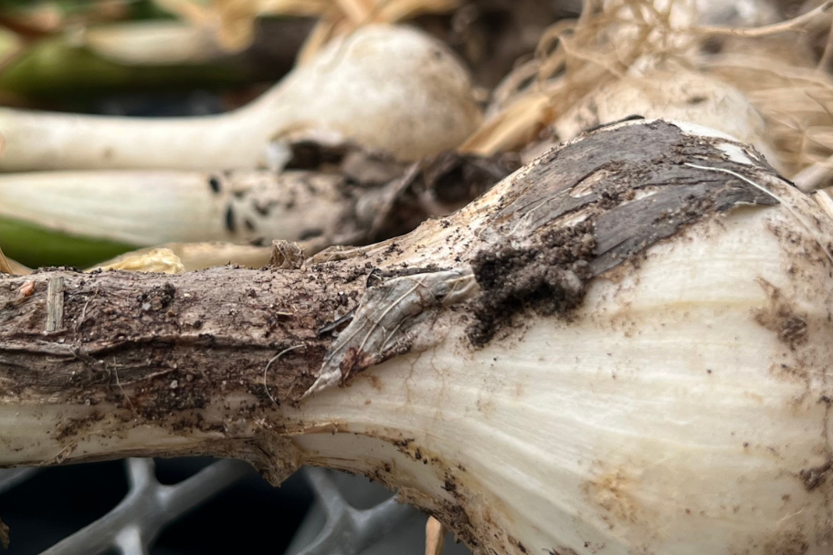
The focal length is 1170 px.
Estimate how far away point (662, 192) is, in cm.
16.1
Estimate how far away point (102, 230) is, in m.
0.23
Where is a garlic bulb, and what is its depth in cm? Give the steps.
Location: (307, 102)
Endpoints: (2, 155), (469, 85)
Size in pixels = sqrt((469 - 2)^2 + (155 - 85)^2) = 472 px
True size: about 9.9 cm
Distance from the camera = focal length * true size / size in pixels = 1170 * 9.9 / 472 = 24.5 cm
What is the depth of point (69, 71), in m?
0.32
